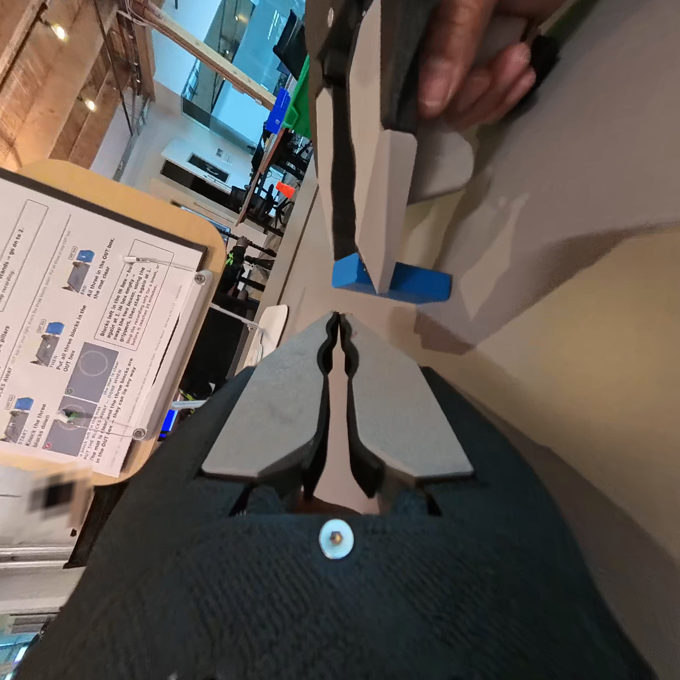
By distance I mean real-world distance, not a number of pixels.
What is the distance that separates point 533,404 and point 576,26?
198 millimetres

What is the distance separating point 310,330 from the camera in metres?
0.12

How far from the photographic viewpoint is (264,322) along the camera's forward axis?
0.52 metres

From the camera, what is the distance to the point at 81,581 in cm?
4.8

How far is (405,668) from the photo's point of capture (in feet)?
0.12

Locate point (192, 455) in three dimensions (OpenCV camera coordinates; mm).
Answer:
(-35, 27, 68)

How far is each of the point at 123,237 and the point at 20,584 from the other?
6.97 metres

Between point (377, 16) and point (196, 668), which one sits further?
point (377, 16)

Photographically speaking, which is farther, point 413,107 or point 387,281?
point 387,281

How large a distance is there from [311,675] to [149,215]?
43.0cm

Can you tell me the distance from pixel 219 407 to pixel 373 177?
3.99 inches

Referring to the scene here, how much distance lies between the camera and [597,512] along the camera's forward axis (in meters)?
0.09

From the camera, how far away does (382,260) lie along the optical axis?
12.9 centimetres

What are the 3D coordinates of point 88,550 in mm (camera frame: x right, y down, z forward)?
(-1363, 1140, 1548)

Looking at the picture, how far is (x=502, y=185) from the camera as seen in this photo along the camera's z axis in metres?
0.16

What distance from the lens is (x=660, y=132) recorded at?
0.336 feet

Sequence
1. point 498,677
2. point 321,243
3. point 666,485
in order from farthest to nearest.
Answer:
point 321,243, point 666,485, point 498,677
